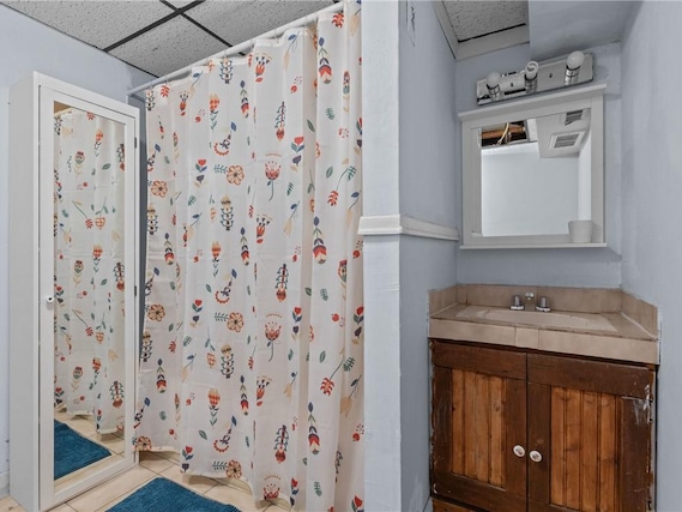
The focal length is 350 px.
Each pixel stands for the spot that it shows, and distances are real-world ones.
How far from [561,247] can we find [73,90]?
252 centimetres

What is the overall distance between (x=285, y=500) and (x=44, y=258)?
1.61m

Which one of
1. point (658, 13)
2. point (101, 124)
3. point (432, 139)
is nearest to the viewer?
point (658, 13)

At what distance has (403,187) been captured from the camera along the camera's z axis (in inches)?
46.4

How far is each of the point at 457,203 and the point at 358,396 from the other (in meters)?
1.16

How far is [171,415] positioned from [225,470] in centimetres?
47

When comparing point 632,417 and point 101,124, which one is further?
point 101,124

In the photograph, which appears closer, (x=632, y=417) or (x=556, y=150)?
(x=632, y=417)

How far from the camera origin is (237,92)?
176 cm

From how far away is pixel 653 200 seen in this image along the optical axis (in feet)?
3.72

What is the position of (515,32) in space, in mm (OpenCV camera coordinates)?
(892, -1136, 1764)

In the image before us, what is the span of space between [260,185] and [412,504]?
4.74ft

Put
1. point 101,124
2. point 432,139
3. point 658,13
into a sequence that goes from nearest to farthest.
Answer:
1. point 658,13
2. point 432,139
3. point 101,124

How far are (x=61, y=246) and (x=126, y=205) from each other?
0.37 meters

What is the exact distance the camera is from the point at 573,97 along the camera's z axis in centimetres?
164

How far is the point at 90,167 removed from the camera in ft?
6.01

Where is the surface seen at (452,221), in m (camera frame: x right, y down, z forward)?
(0.60, -0.19, 1.88)

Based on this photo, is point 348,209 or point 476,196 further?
point 476,196

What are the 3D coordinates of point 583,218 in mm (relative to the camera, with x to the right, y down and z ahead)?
(1167, -180, 1667)

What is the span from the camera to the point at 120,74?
2.16m

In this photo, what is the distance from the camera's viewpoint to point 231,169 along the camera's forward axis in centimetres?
177

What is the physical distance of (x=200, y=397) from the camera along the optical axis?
5.94ft

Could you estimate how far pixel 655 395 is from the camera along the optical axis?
111 cm
